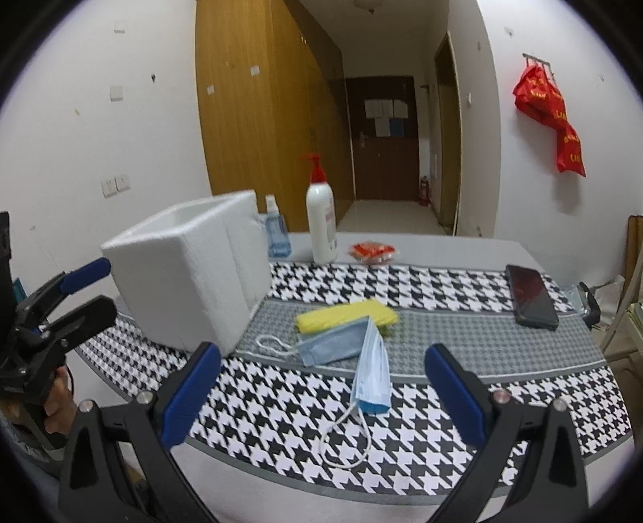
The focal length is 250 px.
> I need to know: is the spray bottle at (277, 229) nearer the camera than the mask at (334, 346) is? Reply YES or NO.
NO
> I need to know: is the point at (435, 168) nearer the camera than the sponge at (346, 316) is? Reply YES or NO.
NO
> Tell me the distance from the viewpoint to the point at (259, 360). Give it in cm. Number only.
27.1
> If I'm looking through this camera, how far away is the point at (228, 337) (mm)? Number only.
270
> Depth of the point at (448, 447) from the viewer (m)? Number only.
0.151
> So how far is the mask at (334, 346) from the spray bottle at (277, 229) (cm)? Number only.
30.5
